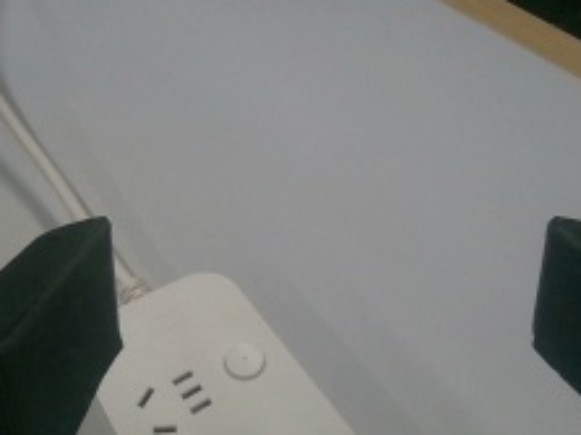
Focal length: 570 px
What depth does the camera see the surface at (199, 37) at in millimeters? 424 mm
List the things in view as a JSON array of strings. ["power strip", "cable", "round button", "light grey surface", "wood-coloured edge", "gripper fingers"]
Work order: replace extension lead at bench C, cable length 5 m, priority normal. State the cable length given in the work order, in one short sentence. The cable length is 5 m.
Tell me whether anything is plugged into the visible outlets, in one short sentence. Nothing is plugged into the visible outlets; they are empty.
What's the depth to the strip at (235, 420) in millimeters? 195 mm
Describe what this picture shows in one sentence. A white power strip with a round button and a pale cable lies on a light grey surface, seen between two dark gripper fingers.
